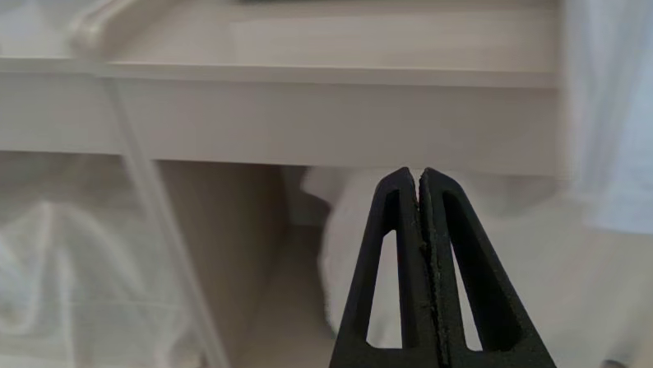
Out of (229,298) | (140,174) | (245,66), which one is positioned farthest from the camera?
(229,298)

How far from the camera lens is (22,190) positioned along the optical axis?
2.686 ft

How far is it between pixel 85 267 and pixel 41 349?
0.164m

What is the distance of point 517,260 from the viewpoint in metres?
0.632

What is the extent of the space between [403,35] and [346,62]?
2.64 inches

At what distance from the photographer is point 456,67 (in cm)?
41.3

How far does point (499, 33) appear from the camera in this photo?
457 millimetres

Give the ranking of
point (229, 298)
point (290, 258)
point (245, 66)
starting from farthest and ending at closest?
1. point (290, 258)
2. point (229, 298)
3. point (245, 66)

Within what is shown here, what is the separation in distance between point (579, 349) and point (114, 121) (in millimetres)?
614

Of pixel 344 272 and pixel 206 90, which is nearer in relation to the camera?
pixel 206 90

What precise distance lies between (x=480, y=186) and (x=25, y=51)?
0.462m

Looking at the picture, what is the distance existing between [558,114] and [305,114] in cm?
20.7

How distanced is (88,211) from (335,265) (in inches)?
14.32

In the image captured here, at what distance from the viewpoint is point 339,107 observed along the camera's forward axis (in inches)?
17.85

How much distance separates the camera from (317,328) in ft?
2.694

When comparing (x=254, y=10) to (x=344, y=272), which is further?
(x=344, y=272)

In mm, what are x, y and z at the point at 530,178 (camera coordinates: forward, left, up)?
(594, -233, 7)

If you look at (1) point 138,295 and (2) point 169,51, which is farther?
(1) point 138,295

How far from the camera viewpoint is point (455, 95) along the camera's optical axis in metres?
0.425

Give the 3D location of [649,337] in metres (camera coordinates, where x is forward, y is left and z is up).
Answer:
(0.645, -0.416, -0.198)

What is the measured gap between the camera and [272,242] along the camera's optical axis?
2.976 feet

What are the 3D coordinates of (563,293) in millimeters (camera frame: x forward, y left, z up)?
(636, -295, -136)

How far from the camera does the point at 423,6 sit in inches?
20.32
